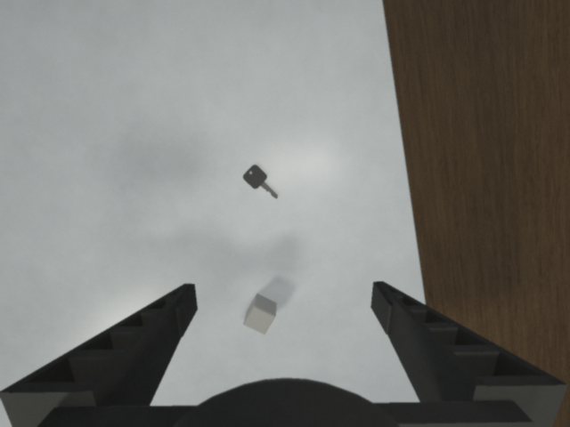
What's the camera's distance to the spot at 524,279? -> about 105.7 centimetres
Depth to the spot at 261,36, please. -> about 29.3 centimetres
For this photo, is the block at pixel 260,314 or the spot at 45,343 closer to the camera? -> the block at pixel 260,314
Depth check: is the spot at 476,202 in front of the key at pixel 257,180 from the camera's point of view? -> no
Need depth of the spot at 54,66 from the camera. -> about 30.0 centimetres
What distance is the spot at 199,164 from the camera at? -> about 32.6 centimetres
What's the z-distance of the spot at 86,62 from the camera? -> about 29.9 centimetres
